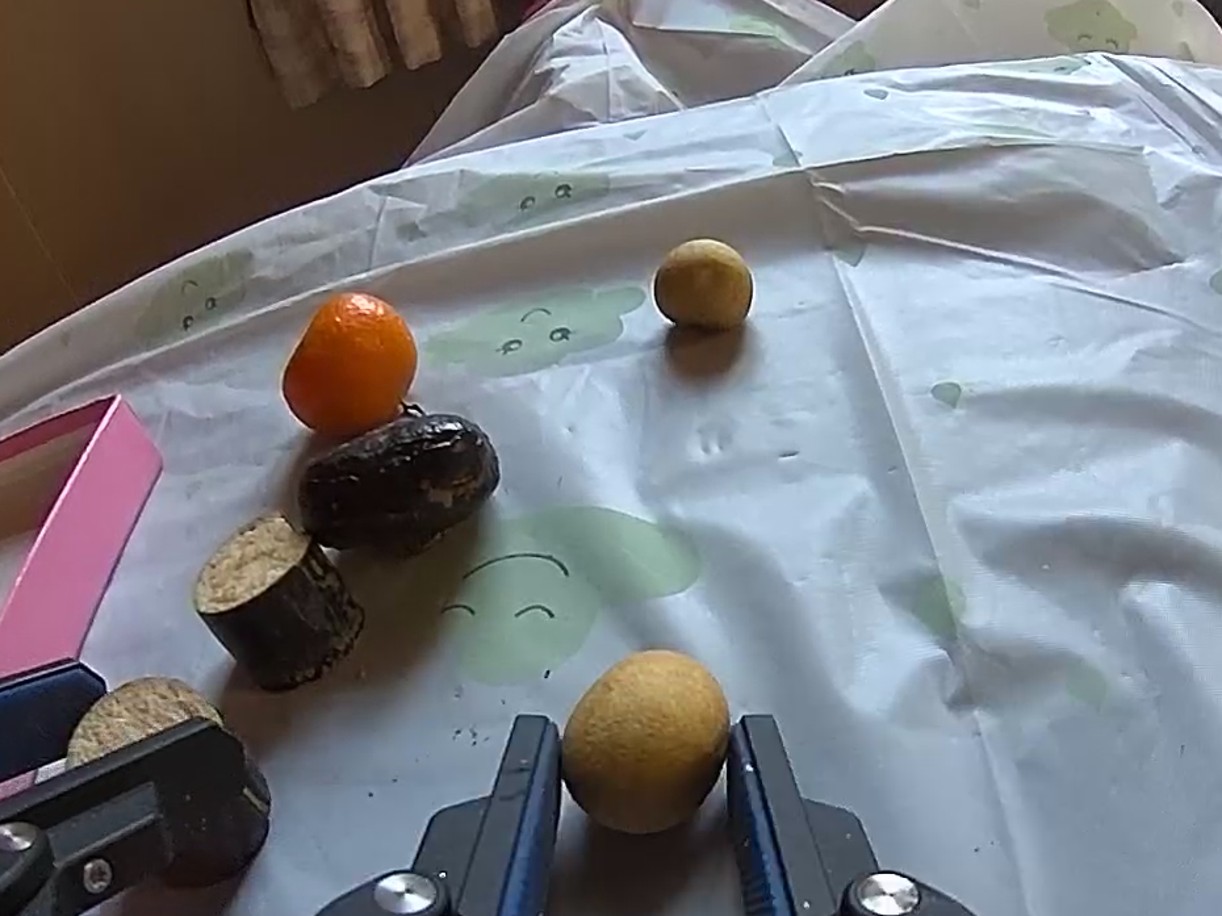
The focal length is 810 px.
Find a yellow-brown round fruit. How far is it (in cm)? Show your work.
Location: (648, 758)
Endpoints: (593, 820), (701, 664)
Span in pixels = sqrt((701 - 593)**2 + (820 - 664)**2) = 190 px
Physical span ~ 2.8 cm
Depth = focal length * physical span / span in pixels = 810 * 2.8 / 190 = 11.9 cm
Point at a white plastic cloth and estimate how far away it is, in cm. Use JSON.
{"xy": [1108, 427], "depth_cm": 15.6}
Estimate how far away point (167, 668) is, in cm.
17.4
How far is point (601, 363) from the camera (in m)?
0.217
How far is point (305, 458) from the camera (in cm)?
22.2
